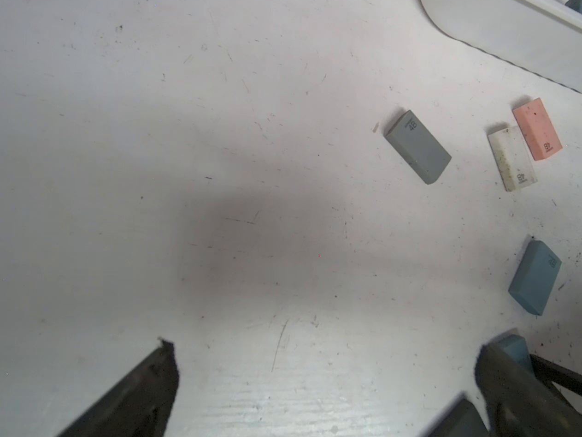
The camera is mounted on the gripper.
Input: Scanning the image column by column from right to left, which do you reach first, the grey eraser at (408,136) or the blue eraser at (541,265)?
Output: the blue eraser
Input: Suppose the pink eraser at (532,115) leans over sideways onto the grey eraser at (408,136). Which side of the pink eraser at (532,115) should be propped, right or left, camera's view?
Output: left
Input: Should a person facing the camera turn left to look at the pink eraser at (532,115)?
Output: yes
